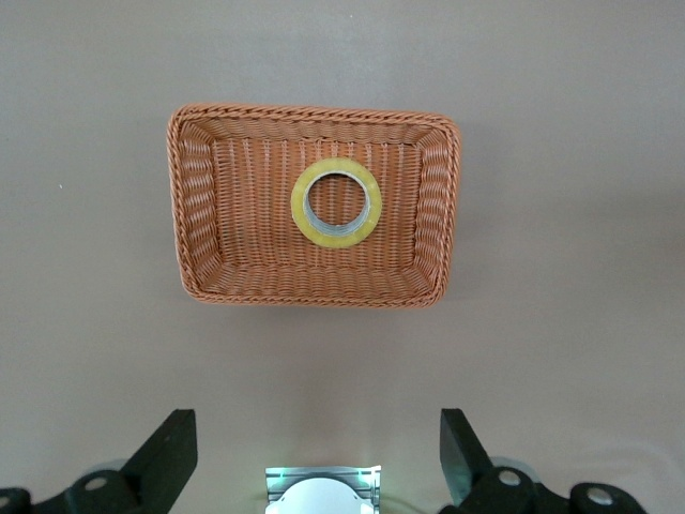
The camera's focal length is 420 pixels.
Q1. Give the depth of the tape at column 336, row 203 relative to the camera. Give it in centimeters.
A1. The camera is 56.3 centimeters from the tape at column 336, row 203.

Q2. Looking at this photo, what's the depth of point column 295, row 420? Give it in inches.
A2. 26.1 inches or so.

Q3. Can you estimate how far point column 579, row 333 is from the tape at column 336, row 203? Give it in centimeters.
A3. Estimated: 42.3 centimeters.

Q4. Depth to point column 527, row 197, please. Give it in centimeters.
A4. It's about 57.1 centimeters away.

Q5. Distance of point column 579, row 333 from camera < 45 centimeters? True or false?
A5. false

